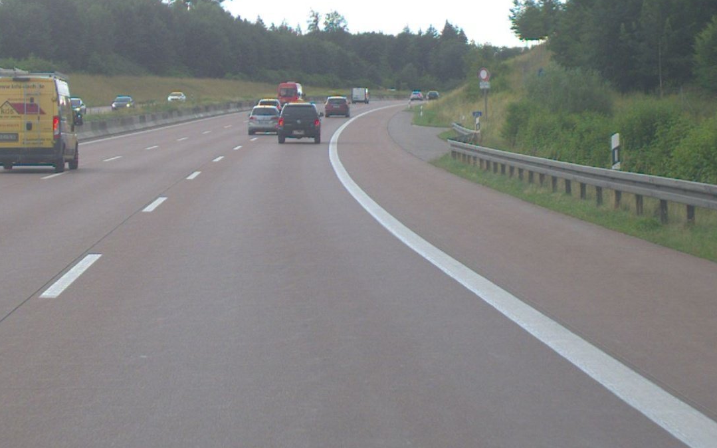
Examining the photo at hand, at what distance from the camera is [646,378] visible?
44.7 feet

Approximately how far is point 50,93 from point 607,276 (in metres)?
36.1

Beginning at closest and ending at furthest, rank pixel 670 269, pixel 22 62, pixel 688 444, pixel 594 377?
pixel 688 444 < pixel 594 377 < pixel 670 269 < pixel 22 62

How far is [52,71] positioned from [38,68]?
0.53 m

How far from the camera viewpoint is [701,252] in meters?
26.0

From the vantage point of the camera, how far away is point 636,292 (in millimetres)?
20282

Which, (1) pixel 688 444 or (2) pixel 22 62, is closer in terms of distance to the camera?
(1) pixel 688 444

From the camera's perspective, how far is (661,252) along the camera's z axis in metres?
25.9

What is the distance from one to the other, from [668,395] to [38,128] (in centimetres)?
4503

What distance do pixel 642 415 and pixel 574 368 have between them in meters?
2.17

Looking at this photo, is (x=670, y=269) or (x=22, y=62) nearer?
(x=670, y=269)

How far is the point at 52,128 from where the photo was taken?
186 feet

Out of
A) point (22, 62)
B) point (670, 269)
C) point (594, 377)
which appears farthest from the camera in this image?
point (22, 62)

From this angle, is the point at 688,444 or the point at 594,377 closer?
the point at 688,444

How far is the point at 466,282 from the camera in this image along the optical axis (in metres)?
21.1

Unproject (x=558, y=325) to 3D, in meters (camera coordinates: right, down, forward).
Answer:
(1.48, 0.74, 17.01)

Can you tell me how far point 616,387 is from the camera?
13.2 m

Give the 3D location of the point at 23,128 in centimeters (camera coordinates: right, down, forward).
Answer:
(-838, -237, 5663)

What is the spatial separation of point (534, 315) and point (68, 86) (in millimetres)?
39989

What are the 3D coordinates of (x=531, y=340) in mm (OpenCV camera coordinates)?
(1192, 799, 15839)

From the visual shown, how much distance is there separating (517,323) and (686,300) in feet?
9.06

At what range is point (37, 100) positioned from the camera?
5667 cm

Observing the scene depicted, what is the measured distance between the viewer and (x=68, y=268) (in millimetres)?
22593
